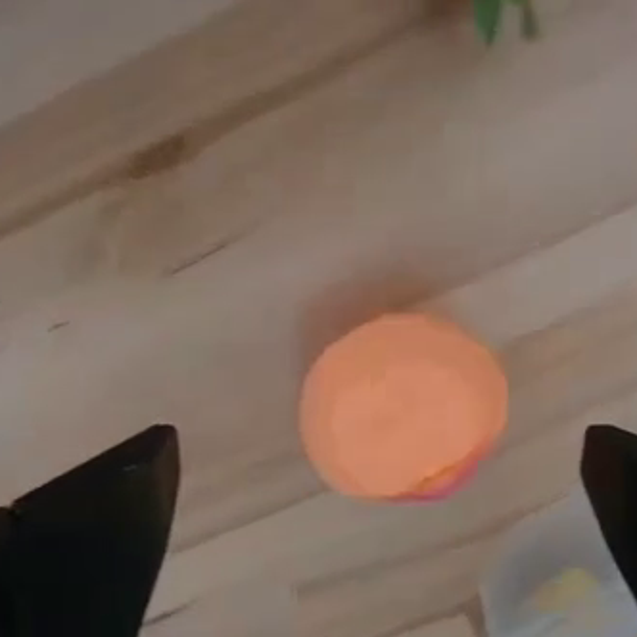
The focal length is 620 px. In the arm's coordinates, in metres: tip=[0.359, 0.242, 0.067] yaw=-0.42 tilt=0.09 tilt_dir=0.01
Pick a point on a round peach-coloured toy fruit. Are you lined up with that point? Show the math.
Round peach-coloured toy fruit: at (401, 405)
Going straight down, the gripper lands at: (358, 382)
Offset right in the picture ≈ 0.010 m
Offset up in the picture ≈ -0.005 m
Picture right, in the arm's axes = (cos(yaw), sin(yaw)) = (cos(-0.42), sin(-0.42)) = (0.913, -0.408)
Picture up, in the arm's axes = (-sin(yaw), cos(yaw)) = (0.408, 0.913)
Move = offset right × picture right + offset up × picture up = 0.010 × (0.913, -0.408) + (-0.005) × (0.408, 0.913) = (0.007, -0.009) m
New position = tip + move = (0.359, 0.242) + (0.007, -0.009) = (0.366, 0.233) m
Distance to move = √(0.007² + (-0.009)²) = 0.011 m
Lined up (within 0.02 m)? 0.011 < 0.02, so yes
